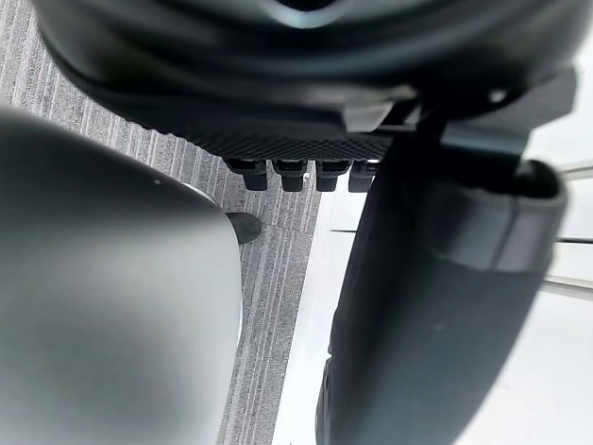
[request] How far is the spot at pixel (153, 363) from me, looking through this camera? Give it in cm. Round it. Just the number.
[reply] 8
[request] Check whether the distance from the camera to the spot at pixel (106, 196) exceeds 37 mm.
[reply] yes
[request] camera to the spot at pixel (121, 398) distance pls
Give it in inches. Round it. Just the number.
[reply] 3
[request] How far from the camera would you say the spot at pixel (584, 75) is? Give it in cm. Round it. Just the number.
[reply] 16
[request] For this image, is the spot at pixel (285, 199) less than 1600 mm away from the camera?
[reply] yes
